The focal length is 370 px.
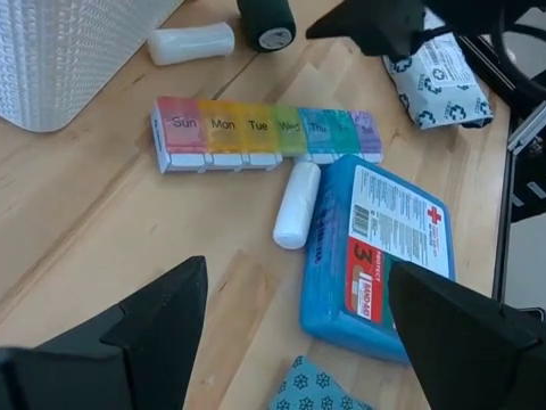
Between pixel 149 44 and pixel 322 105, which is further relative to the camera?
pixel 322 105

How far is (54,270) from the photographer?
8.50 inches

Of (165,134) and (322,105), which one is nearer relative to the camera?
(165,134)

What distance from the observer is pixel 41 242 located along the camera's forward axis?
0.22 m

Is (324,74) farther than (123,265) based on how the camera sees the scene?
Yes

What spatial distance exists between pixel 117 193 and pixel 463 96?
41.7 cm

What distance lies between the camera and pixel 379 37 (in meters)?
0.27

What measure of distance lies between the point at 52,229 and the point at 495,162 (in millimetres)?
555

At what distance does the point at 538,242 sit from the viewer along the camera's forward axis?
2.38 m

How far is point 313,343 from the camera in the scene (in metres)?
0.28

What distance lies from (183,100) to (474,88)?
0.38m

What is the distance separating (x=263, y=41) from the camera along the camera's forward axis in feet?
1.17

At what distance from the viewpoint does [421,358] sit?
3.46 inches

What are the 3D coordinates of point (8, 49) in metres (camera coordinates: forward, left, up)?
(0.176, 0.129, 0.076)

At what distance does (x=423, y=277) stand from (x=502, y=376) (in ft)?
0.10

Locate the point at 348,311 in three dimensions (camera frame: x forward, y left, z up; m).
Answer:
(0.259, -0.053, -0.075)

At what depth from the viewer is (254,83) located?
1.159ft

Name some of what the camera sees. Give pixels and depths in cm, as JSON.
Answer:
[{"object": "blue first-aid box", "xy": [375, 262], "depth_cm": 28.9}, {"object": "pill organiser strip", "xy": [267, 134], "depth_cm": 31.3}, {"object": "white bottle", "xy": [296, 205], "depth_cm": 30.0}]
